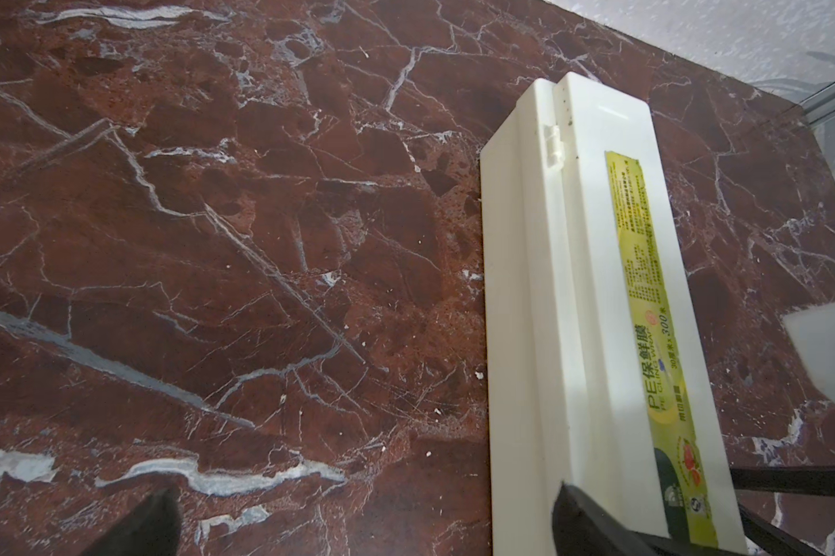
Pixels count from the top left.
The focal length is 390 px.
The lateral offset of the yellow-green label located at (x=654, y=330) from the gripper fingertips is 16.4 cm to the right.
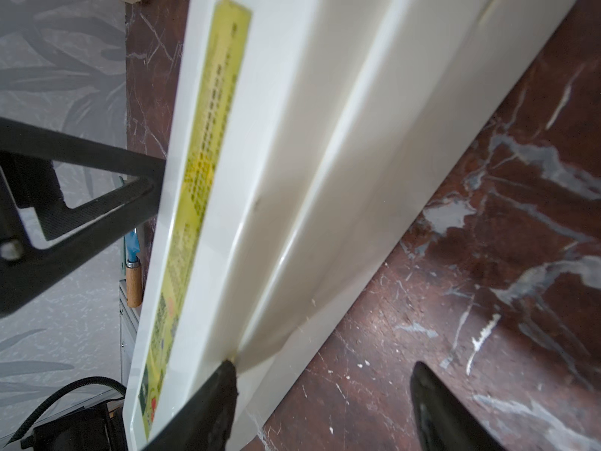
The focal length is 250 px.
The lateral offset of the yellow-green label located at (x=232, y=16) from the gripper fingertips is 2.7 cm to the left.
